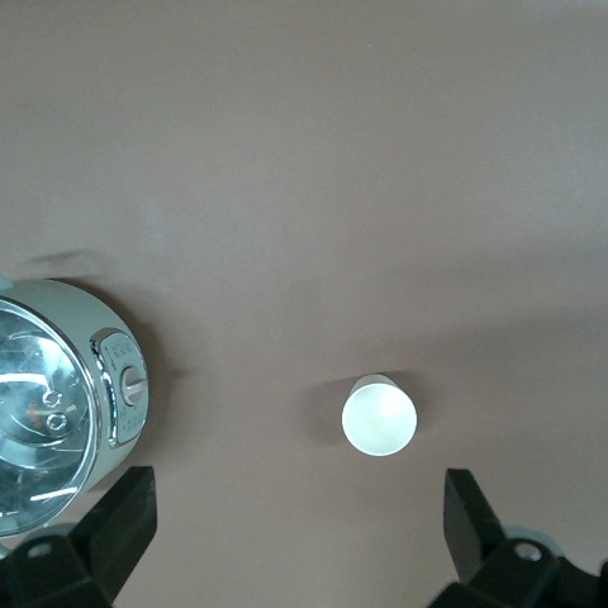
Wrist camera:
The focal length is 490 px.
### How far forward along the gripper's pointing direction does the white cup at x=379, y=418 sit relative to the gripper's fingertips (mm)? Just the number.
333

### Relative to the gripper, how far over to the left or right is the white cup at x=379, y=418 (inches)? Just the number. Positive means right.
2.3

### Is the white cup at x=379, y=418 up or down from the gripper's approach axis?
down

